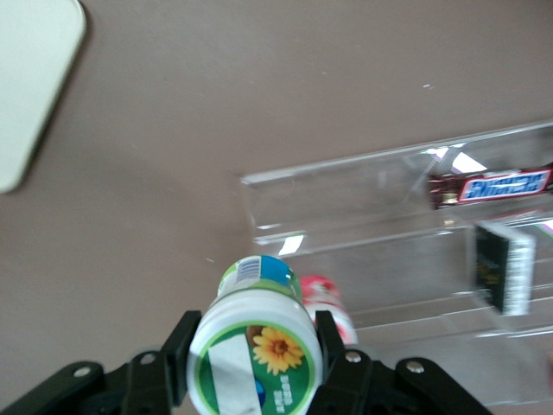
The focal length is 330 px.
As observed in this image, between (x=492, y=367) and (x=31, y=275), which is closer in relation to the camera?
(x=492, y=367)

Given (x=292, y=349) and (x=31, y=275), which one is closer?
(x=292, y=349)

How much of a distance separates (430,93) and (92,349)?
0.574 m

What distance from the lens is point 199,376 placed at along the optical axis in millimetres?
125

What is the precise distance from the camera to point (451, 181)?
1.225 feet

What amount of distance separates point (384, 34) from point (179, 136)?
0.273 meters

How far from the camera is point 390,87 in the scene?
0.397 metres

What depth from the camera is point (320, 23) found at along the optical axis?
38.5 centimetres

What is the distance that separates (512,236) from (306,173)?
22.6 cm

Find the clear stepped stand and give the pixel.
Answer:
(389, 215)

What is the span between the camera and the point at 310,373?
12.7 cm

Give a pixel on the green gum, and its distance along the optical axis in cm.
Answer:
(253,351), 12.6 cm

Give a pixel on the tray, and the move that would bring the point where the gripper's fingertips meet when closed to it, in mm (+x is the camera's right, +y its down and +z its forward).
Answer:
[31, 86], offset (-297, -202, 251)

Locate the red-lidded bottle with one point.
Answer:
(328, 303)

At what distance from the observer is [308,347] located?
126 mm

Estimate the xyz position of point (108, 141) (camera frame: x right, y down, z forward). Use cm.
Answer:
(-21.8, -8.4, 41.9)

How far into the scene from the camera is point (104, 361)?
48.1 centimetres

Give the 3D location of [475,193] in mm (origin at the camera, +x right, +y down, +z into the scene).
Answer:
(219, -17, 371)

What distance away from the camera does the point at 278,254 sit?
0.441 m

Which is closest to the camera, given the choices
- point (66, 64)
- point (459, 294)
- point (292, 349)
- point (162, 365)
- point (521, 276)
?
point (162, 365)

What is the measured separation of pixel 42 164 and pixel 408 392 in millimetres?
491
